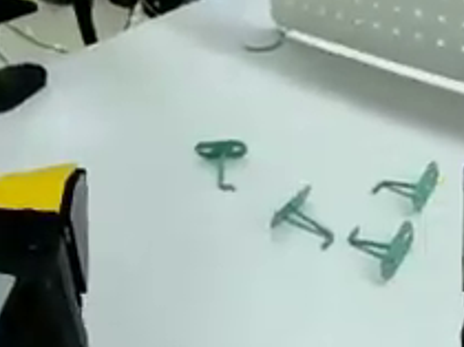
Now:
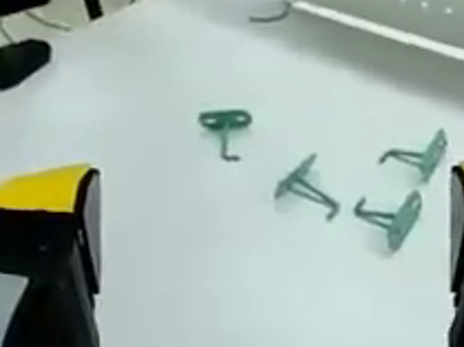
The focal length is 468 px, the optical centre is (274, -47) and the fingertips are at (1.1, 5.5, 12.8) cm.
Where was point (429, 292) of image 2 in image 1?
[419, 319]
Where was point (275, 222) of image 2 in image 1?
[270, 251]
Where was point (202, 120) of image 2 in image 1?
[198, 149]
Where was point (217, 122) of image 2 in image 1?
[213, 152]
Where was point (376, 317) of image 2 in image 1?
[370, 342]
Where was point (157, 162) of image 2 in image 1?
[153, 189]
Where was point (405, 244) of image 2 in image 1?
[398, 273]
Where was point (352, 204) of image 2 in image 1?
[346, 234]
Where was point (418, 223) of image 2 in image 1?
[410, 253]
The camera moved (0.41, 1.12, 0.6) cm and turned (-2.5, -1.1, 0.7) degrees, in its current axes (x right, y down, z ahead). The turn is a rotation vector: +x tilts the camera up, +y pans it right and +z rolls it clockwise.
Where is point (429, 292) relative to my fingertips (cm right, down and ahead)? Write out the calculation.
Same point in image 1: (419, 319)
Lens distortion: too large to triangulate
Depth by eye ≈ 20.3 cm
Right of the camera ≈ 8.8 cm
Down from the camera ≈ 19.3 cm
From the fingertips = (right, down, depth) - fingertips = (8.8, 19.3, 20.3) - (1.1, 5.5, 12.8) = (7.7, 13.8, 7.5) cm
Between the fingers? no
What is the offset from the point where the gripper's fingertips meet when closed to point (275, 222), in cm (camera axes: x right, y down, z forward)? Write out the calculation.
Same point in image 1: (270, 251)
Lens distortion: too large to triangulate
Depth by eye ≈ 27.6 cm
Right of the camera ≈ 0.0 cm
Down from the camera ≈ 18.0 cm
From the fingertips = (right, down, depth) - fingertips = (0.0, 18.0, 27.6) - (1.1, 5.5, 12.8) = (-1.1, 12.5, 14.8) cm
Between the fingers? no
